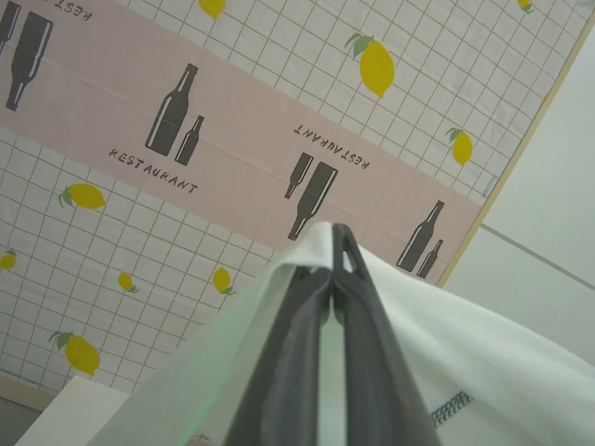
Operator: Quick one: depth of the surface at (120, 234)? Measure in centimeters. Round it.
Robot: I'd say 64cm.
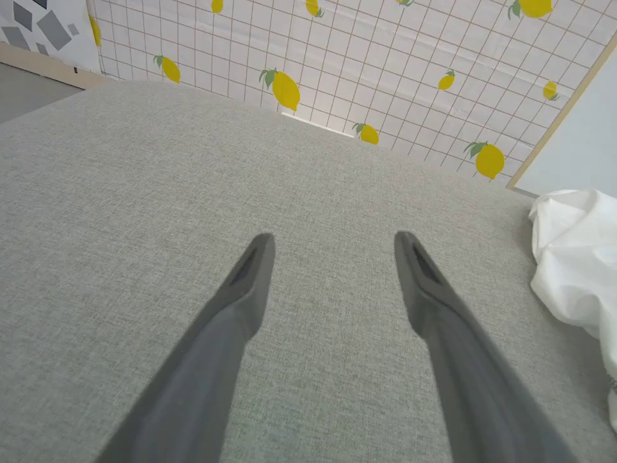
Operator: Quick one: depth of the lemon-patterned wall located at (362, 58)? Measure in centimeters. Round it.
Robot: I'd say 75cm.
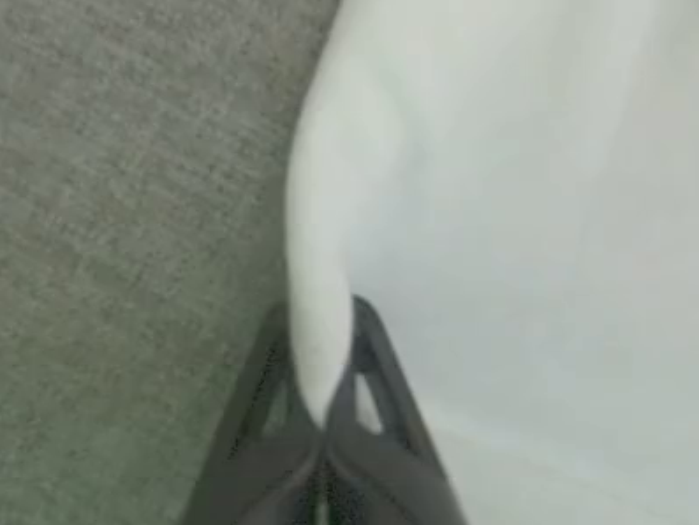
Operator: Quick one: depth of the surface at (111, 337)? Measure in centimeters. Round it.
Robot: I'd say 12cm.
